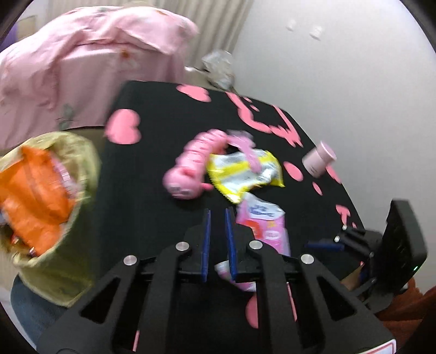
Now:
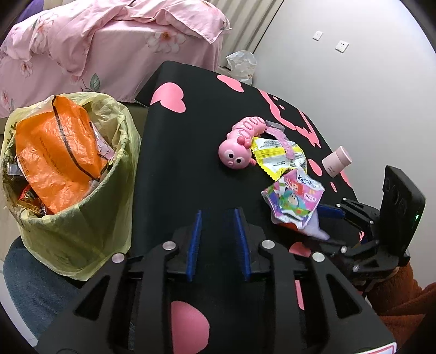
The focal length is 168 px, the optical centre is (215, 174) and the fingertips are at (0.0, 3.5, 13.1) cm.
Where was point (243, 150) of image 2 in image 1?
[188, 181]
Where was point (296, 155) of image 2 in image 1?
[263, 167]
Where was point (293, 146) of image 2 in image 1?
[261, 155]
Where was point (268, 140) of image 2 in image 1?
[227, 156]
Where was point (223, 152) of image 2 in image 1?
[169, 185]
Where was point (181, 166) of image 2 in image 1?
[130, 205]
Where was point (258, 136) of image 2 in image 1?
[217, 153]
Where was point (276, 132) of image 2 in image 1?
[242, 143]
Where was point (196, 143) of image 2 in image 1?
[147, 176]
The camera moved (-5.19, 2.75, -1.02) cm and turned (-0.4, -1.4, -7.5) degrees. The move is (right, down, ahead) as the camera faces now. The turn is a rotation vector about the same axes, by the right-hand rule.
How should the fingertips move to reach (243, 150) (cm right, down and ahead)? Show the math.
In image 1: (188, 181)
Lens distortion: small
With the camera's turn undone = (188, 181) rotated by (0.4, 1.4, 7.5) degrees = (192, 177)
Shift in x = 192 - 243 = -51 px
Pixels from centre = 192 - 215 = -23 px
Depth = (focal length × move right - pixels from centre × move ahead) / shift = (168 × (-5.19) - (-23) × (-1.02)) / (-51) = (-871.92 - 23.46) / (-51) = -895.38 / (-51) = 17.6 cm
Right of the camera = (x - centre x) × depth / focal length = (243 - 215) × 17.6 / 168 = 2.9 cm
Down from the camera = (y - centre y) × depth / focal length = (150 - 174) × 17.6 / 168 = -2.5 cm
Offset = (right, down, depth) - fingertips = (2.9, -2.5, 17.6) - (0.0, 3.5, 13.1) = (2.9, -6.0, 4.5) cm
Between the fingers? no
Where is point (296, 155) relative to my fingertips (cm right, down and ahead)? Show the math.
In image 1: (263, 167)
Lens distortion: too large to triangulate
Estimated depth ≈ 24.9 cm
Right of the camera ≈ 13.0 cm
Down from the camera ≈ -3.0 cm
Offset = (right, down, depth) - fingertips = (13.0, -3.0, 24.9) - (0.0, 3.5, 13.1) = (13.0, -6.5, 11.8) cm
Between the fingers? no
